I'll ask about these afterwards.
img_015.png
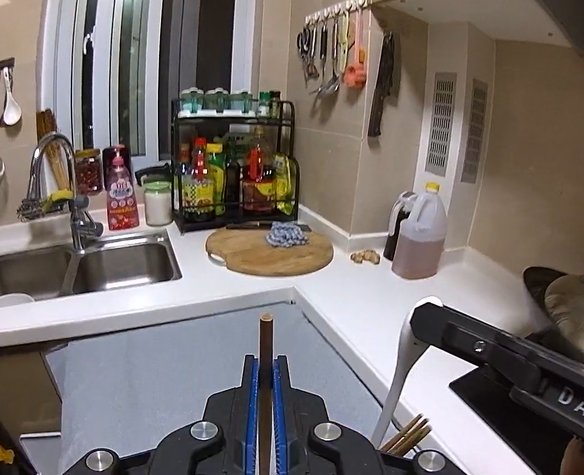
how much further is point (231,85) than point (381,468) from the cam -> Approximately 110.1 cm.
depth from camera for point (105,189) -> Approximately 100.5 cm.
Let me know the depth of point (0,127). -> Approximately 74.4 cm.
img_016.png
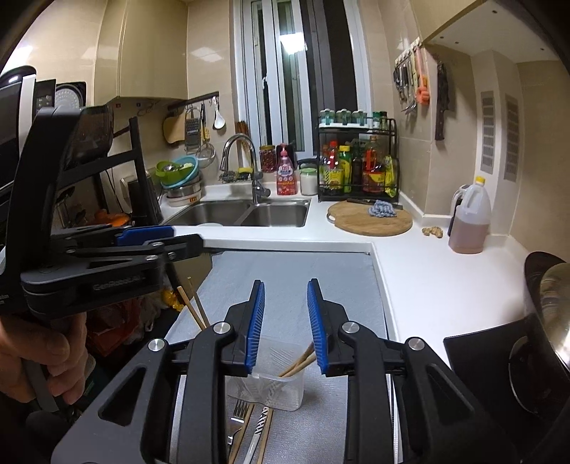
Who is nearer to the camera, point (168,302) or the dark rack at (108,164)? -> The dark rack at (108,164).
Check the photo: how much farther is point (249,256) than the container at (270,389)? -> Approximately 46.9 cm.
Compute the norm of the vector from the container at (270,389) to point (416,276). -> Approximately 44.1 cm.
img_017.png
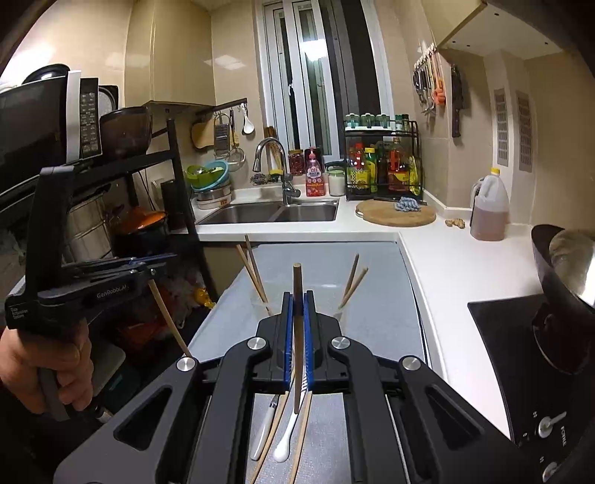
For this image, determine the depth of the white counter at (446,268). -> Approximately 49.4 cm.
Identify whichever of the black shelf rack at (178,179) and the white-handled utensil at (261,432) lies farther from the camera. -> The black shelf rack.
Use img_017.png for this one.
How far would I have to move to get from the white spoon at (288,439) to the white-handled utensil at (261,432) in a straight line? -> Approximately 4.5 cm.
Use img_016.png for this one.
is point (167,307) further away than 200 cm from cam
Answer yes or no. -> No.
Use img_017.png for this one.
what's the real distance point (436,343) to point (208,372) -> Approximately 37.7 cm.
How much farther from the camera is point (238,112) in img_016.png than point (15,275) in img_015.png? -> 33.2 cm.
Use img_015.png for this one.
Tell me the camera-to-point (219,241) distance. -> Approximately 91.2 cm.
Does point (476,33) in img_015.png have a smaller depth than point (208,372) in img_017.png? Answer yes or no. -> No.
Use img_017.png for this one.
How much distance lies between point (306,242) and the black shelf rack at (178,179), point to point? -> Approximately 56.5 cm.
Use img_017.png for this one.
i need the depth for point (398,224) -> Approximately 75.9 cm.
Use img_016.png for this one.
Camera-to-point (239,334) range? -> Approximately 7.6 cm.
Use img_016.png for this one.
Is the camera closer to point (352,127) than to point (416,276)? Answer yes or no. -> No.
